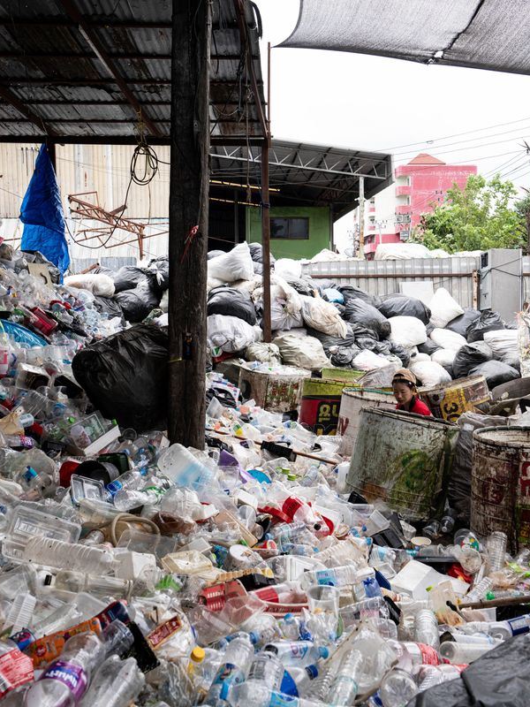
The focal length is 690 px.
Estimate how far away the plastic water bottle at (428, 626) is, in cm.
277.5
